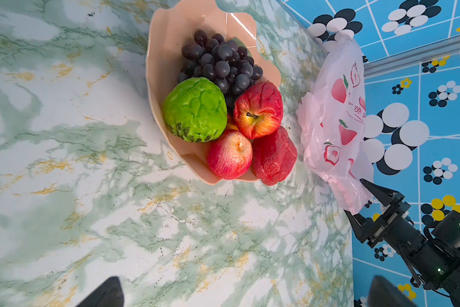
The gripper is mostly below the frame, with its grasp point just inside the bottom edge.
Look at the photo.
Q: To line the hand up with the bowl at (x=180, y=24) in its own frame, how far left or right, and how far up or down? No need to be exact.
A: The alignment correction needed for the bowl at (x=180, y=24) in the end effector's frame is 3 in to the left and 3 in up.
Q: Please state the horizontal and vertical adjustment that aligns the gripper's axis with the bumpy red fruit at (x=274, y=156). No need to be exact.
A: It's 2 in to the right and 3 in down.
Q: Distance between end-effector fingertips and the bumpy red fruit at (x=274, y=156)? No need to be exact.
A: The gap is 10 in.
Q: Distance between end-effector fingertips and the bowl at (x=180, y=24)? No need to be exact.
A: The gap is 13 in.
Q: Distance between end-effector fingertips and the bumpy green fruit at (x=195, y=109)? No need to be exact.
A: The gap is 8 in.
